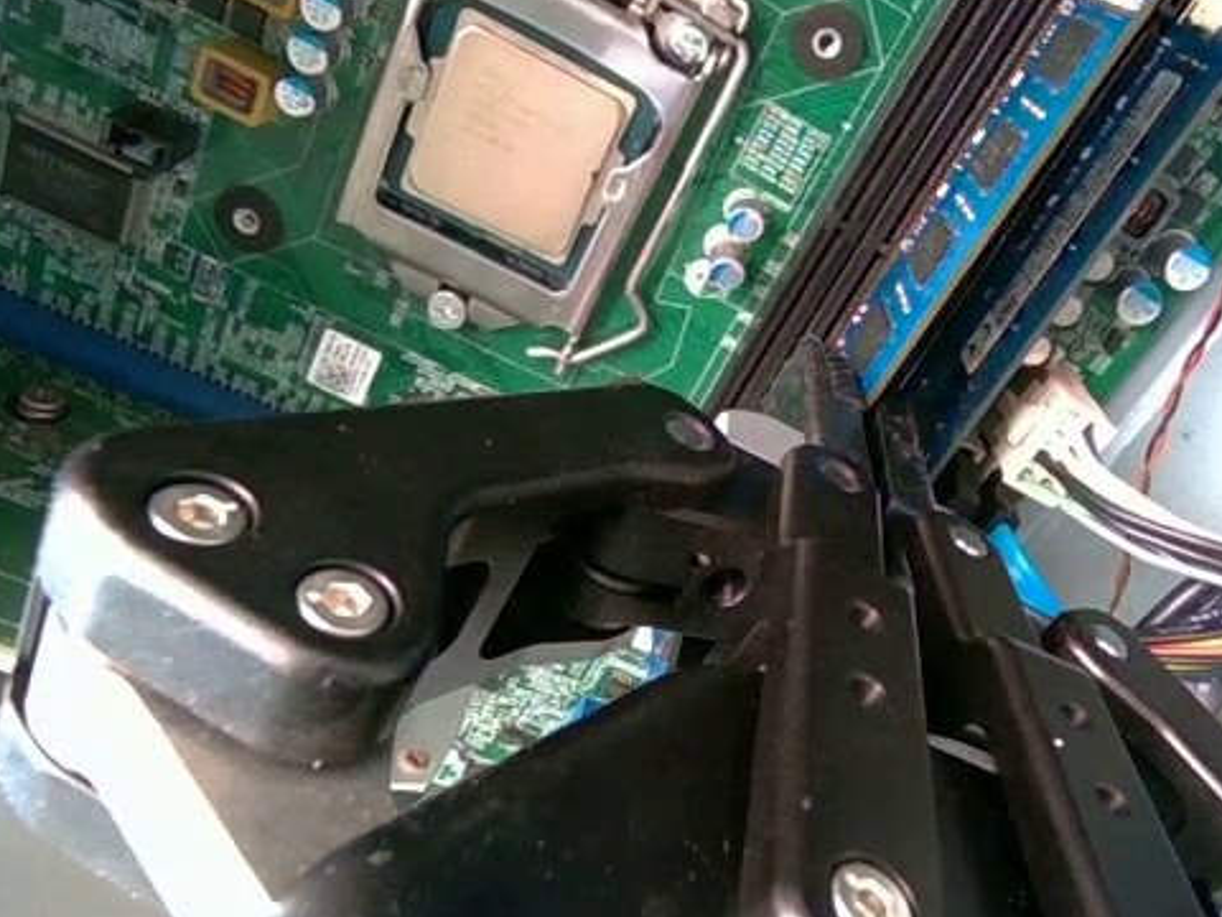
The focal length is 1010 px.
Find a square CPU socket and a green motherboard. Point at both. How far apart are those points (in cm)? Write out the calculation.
Square CPU socket: pixel (515, 126), depth ~ 16.3 cm
Green motherboard: pixel (105, 11), depth ~ 15.8 cm
Gap in the image plane ~ 6.6 cm
Depth gap = 16.3 - 15.8 = 0.5 cm
Distance = sqrt(gap in the image plane**2 + depth gap**2) = sqrt(6.6**2 + 0.5**2) = 6.6 cm
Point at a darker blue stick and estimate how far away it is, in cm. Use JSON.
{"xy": [1111, 199], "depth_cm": 14.8}
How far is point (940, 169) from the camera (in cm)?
16.8
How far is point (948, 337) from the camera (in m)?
0.171
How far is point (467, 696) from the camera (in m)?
0.235
